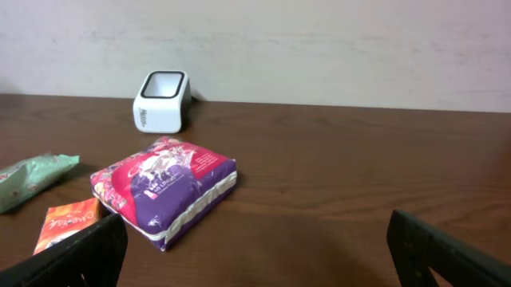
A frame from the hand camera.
Suppose the picture were reflected as in a mirror. Where would the pink-and-purple packet @ x=162, y=187 sit relative to the gripper, left or right? Right
If this photo were mirrored horizontally, on which side of the gripper would the pink-and-purple packet @ x=162, y=187 appear, left or right? Right
